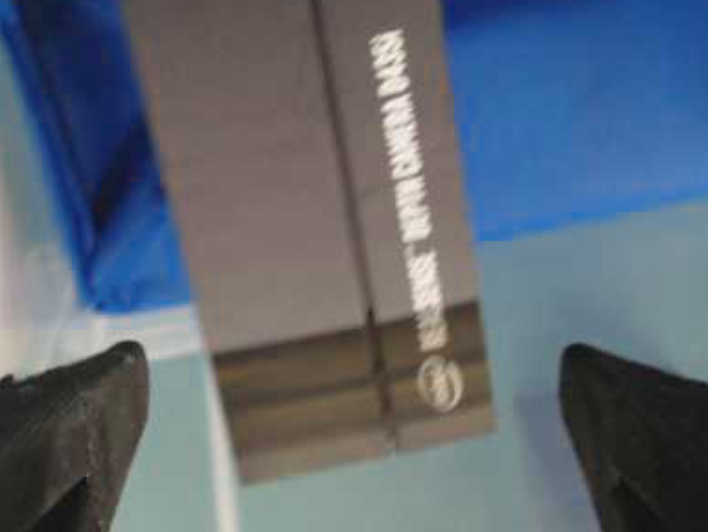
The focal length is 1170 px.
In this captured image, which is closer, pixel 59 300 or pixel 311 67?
pixel 311 67

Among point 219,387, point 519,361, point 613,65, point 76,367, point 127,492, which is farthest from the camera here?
point 613,65

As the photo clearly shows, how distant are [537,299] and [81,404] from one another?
17.9 centimetres

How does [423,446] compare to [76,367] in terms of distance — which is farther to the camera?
[423,446]

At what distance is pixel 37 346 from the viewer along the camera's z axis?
0.252 metres

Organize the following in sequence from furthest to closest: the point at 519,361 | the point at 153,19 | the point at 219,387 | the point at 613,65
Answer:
the point at 613,65, the point at 519,361, the point at 219,387, the point at 153,19

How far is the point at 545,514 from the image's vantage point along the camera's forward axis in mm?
228

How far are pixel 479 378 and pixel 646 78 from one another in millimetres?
115

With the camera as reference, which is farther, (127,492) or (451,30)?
(451,30)

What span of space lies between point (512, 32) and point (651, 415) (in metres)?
0.181

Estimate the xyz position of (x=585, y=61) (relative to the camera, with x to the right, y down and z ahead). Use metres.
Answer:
(0.059, -0.052, 0.300)

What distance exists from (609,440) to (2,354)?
0.128 m

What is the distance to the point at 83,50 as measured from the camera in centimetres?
28.0

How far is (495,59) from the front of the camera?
29.7cm

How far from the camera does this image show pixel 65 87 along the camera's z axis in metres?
0.282

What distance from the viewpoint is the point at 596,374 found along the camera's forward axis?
0.495ft

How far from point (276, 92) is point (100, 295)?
0.397ft

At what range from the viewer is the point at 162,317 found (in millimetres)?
314

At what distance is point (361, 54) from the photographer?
20.0cm

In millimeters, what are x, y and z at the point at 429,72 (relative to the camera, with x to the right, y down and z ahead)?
(13, -33, 203)

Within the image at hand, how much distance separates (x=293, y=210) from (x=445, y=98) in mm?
33

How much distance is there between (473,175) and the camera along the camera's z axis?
0.309 metres

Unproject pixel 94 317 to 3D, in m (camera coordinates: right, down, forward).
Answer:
(-0.068, 0.014, 0.308)
